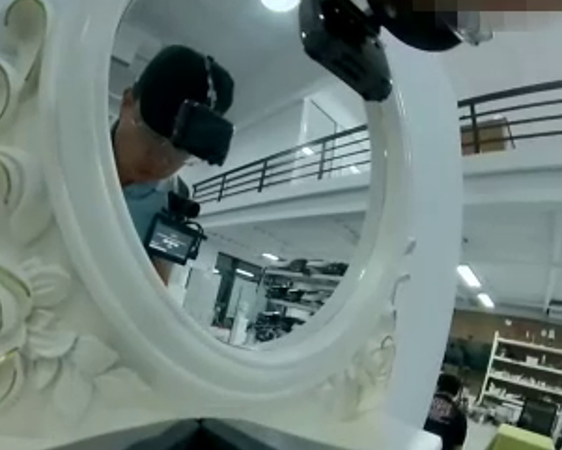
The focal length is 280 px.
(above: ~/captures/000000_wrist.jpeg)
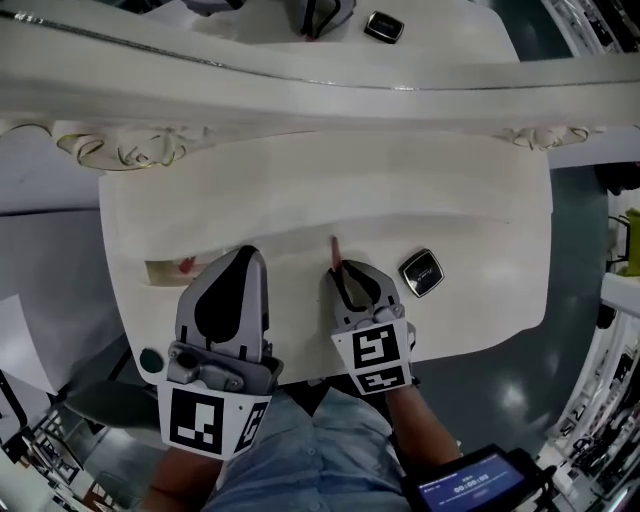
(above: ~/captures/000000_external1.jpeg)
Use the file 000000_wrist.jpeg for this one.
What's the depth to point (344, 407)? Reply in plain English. Approximately 0.370 m.
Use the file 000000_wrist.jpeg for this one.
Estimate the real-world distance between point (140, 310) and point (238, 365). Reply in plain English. The distance is about 0.105 m.
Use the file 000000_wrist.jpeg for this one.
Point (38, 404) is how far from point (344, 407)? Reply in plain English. Close to 0.395 m.
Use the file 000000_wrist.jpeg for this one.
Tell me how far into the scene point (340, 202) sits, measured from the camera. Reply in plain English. About 3.930 m.
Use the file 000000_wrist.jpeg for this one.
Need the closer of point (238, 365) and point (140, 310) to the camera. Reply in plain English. The closer one is point (140, 310).
